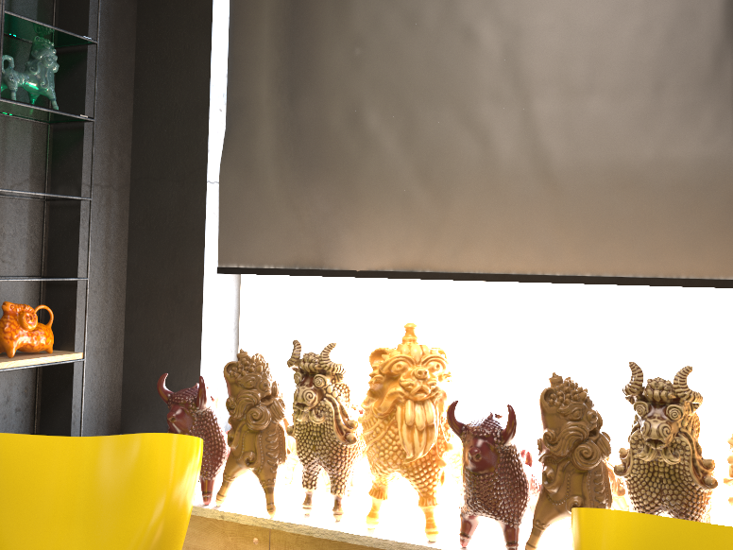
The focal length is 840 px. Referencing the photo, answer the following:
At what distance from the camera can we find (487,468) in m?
2.41

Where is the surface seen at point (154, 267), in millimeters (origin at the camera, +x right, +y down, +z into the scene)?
(-959, -35, 3813)

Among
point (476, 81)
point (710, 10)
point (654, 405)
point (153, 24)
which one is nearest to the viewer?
point (654, 405)

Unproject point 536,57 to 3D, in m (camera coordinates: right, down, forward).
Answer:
(0.63, -0.81, 3.03)

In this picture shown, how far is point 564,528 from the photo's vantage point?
2.72 m

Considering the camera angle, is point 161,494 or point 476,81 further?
point 476,81

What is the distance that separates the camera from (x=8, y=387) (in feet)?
11.6

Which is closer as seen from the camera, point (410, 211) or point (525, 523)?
point (525, 523)

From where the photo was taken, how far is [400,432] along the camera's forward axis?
8.18 feet

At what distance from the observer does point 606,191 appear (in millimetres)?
2916

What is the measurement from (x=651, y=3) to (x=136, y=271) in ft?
8.11

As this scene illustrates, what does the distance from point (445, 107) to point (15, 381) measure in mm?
2119

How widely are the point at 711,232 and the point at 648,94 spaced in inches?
20.7

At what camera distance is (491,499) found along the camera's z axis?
2418 mm

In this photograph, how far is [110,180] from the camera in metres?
3.77

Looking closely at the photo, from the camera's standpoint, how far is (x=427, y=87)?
322cm

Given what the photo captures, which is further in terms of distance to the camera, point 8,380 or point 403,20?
point 8,380

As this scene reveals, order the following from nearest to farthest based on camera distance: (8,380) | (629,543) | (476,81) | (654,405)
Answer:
(629,543)
(654,405)
(476,81)
(8,380)

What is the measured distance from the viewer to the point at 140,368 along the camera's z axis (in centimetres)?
385

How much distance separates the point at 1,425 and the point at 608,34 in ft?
9.37

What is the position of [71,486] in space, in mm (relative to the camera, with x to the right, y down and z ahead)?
(-793, 565, 2320)

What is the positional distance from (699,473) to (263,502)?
1453 mm

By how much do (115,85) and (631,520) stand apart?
3001 mm
